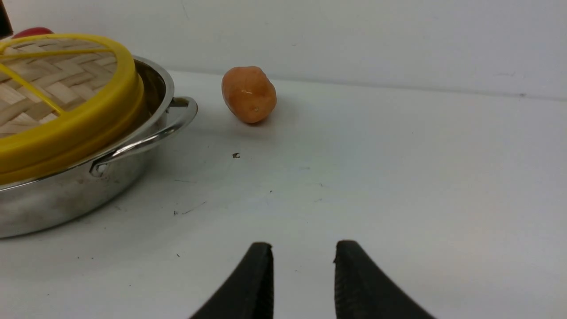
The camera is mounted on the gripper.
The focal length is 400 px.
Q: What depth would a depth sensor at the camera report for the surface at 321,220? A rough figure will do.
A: 0.33 meters
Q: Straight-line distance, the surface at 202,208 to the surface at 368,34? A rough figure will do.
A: 0.29 meters
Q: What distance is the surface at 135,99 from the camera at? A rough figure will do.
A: 0.34 meters
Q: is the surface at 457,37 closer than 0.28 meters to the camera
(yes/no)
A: No
